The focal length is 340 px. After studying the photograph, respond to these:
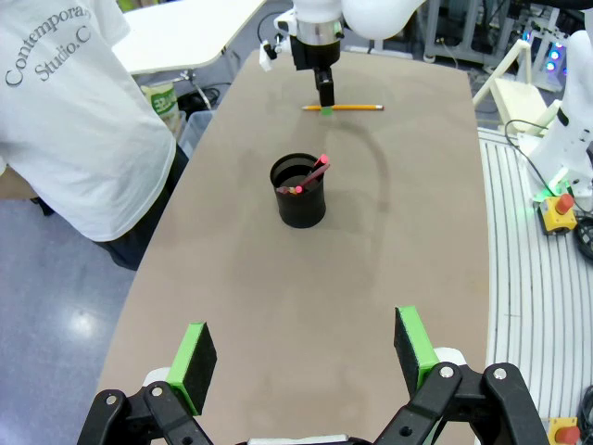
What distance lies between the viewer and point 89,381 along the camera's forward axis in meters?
1.356

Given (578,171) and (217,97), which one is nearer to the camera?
(578,171)

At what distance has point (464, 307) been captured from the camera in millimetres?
478

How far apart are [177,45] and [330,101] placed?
664mm

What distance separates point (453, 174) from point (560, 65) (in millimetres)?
2616

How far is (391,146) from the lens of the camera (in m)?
0.648

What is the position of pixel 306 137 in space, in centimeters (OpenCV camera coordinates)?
(1.7, -18.9, 68.0)

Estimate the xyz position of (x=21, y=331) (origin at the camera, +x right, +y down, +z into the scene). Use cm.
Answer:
(-171.3, 63.4, 150.7)

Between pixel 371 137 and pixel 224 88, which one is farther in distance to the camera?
pixel 224 88

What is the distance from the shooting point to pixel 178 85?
2445 millimetres

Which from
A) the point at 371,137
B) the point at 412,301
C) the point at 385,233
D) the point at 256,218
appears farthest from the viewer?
the point at 371,137

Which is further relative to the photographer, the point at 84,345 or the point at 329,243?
the point at 84,345

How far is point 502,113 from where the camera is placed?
1002mm

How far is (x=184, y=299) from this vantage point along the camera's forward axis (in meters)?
0.530

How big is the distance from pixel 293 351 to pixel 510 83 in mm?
1247

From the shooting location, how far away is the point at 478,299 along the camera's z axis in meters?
0.480

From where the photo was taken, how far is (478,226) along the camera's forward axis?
54.3cm

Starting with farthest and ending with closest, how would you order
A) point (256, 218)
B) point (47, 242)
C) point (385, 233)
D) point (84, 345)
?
point (47, 242), point (84, 345), point (256, 218), point (385, 233)

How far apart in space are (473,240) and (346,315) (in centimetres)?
25.8

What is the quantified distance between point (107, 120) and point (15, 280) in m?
1.980

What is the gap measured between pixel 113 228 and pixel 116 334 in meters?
0.303

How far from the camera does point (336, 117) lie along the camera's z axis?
2.304 ft

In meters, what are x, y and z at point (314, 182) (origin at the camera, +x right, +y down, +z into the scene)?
(0.024, -0.069, 0.491)
